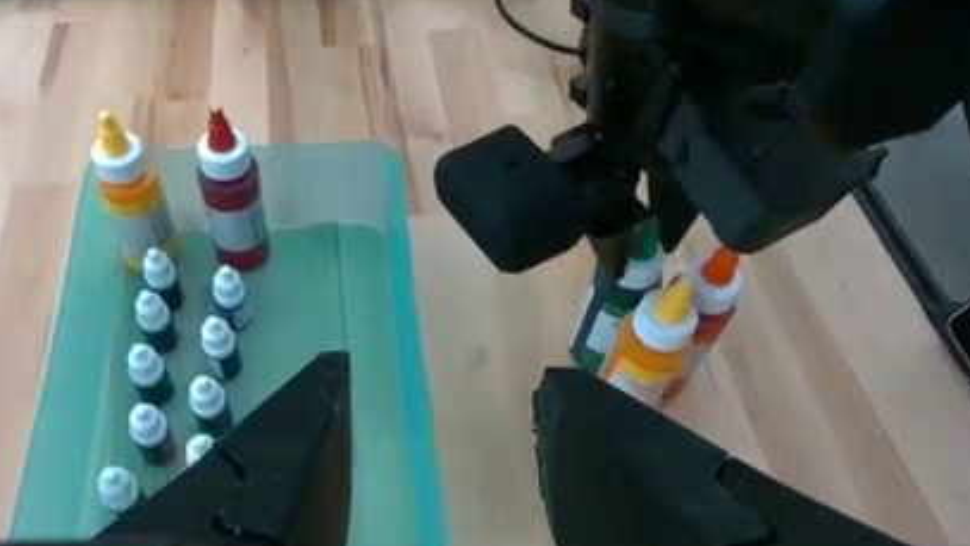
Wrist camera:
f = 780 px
Once the photo is flipped top to bottom, which side of the frame holds the taller yellow bottle at (129, 187), right or left?
Left

Does the right half of the photo contain less or more of the shallow translucent teal tray at (332, 292) than the left half?
Less

